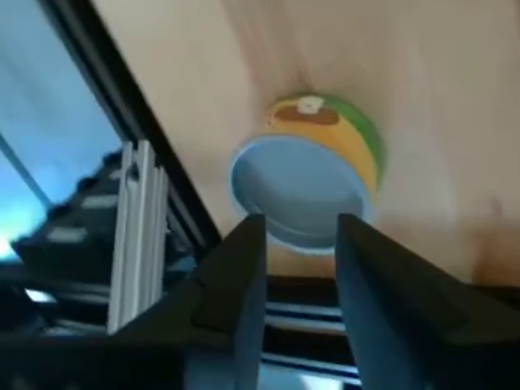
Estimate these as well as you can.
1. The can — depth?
20 cm
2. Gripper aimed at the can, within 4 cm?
yes
